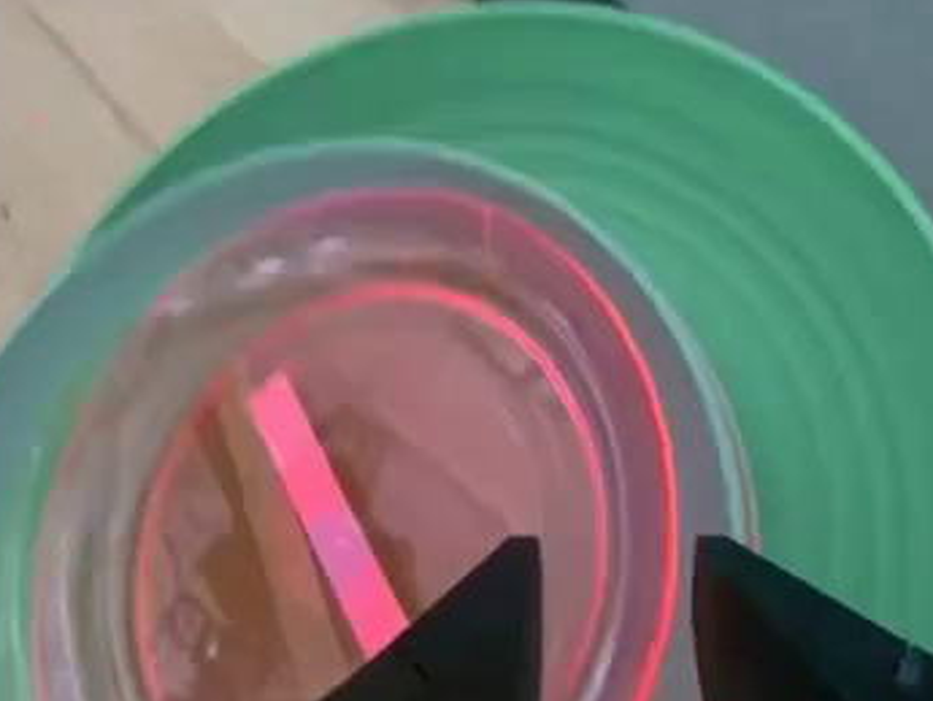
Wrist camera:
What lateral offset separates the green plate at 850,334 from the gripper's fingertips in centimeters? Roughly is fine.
5cm right
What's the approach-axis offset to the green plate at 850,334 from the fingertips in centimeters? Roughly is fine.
7cm
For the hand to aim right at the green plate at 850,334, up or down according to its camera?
up
